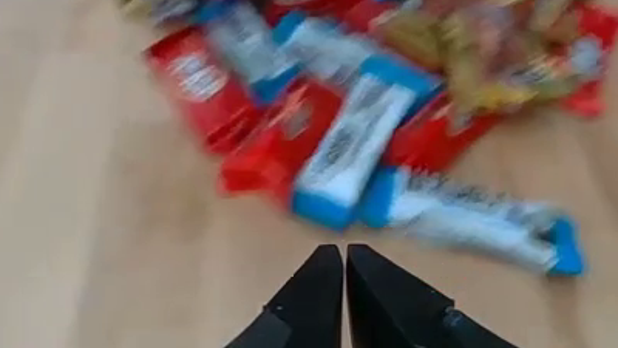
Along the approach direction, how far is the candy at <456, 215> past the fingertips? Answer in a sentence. To be level with the candy at <456, 215>, the gripper must still advance 9.7 cm.
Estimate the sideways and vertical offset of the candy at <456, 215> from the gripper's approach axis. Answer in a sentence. In the gripper frame, pointing the fingers straight at the candy at <456, 215> calls for a shift of 5.6 cm to the right and 2.7 cm down.
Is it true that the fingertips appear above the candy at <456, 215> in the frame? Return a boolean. False.
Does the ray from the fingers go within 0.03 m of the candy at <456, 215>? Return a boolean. false
